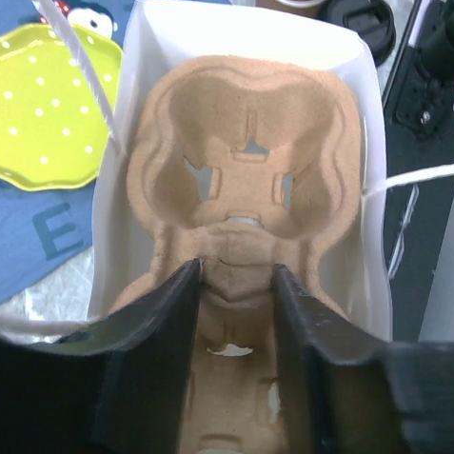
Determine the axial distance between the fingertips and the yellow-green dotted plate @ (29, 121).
263 mm
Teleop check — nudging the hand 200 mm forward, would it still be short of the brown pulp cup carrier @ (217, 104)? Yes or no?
No
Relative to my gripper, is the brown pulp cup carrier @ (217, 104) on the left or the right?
Left
